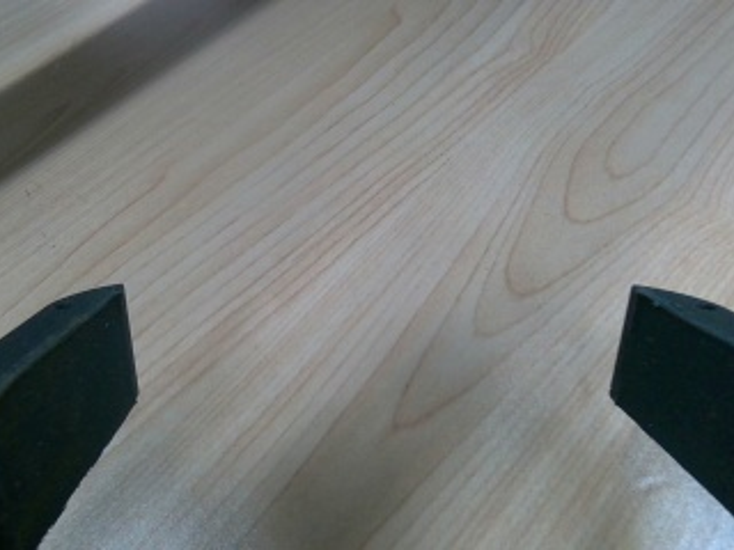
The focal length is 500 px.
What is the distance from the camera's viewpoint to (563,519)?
85mm

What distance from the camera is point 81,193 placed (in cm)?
15.7

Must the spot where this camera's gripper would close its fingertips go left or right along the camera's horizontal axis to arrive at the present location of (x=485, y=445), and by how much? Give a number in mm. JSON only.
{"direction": "right", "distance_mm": 22}

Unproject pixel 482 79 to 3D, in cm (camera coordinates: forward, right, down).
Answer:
(16.1, 3.6, -6.2)

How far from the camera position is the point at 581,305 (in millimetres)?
108

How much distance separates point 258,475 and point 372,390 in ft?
0.092

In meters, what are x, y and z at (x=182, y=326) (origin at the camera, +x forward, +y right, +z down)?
(0.119, -0.045, 0.013)

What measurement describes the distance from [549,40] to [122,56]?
175 mm

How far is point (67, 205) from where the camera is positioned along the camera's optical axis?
15.4cm

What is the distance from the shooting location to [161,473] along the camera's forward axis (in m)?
0.097

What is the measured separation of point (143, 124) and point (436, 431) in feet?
0.493

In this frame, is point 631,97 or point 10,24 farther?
point 10,24

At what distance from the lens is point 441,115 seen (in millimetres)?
153

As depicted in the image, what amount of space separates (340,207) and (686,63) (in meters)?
0.109

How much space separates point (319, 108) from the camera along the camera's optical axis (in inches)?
6.47

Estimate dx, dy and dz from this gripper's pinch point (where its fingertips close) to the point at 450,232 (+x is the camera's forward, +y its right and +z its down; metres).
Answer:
(0.011, 0.021, -0.018)

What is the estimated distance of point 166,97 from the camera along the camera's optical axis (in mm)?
185

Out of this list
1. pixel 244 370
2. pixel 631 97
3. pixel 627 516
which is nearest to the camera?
pixel 627 516

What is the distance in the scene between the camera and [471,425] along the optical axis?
0.315ft

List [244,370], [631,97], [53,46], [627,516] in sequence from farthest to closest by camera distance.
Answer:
[53,46] → [631,97] → [244,370] → [627,516]

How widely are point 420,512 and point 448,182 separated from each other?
8.3 cm

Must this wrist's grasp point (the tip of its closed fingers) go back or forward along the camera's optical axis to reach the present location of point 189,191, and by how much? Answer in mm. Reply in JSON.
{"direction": "forward", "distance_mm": 35}

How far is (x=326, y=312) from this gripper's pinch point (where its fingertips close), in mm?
9

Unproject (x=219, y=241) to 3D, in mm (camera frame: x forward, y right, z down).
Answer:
(134, -41, -9)

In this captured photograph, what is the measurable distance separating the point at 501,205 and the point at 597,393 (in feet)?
0.168

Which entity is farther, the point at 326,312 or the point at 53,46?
the point at 53,46

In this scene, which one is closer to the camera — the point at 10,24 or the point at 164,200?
the point at 164,200
